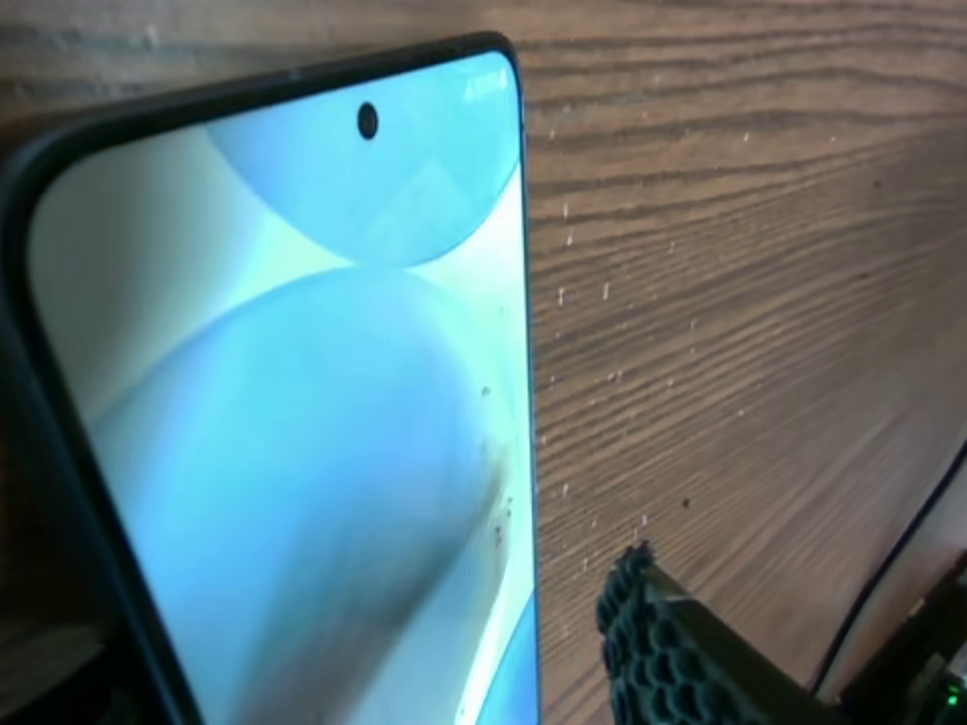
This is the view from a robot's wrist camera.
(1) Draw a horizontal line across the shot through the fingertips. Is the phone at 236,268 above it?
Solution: yes
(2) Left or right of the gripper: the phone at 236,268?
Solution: left
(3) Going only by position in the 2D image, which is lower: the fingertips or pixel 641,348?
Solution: the fingertips
